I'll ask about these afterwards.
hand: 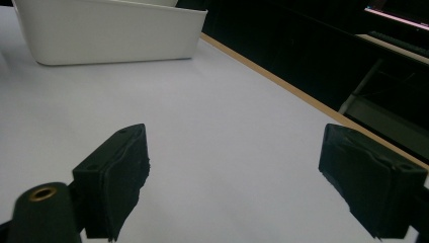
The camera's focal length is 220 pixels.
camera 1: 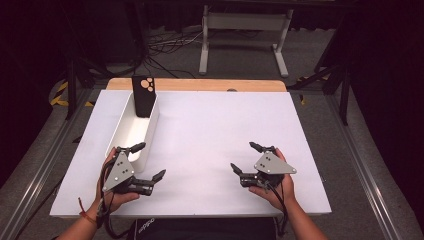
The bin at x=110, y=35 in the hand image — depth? 31.6 cm.
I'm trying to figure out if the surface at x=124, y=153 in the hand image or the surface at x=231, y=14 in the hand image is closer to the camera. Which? The surface at x=124, y=153 in the hand image.
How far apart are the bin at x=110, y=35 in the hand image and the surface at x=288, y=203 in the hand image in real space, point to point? 32.1 cm.
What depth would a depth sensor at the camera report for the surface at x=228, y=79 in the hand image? 42.3 cm.
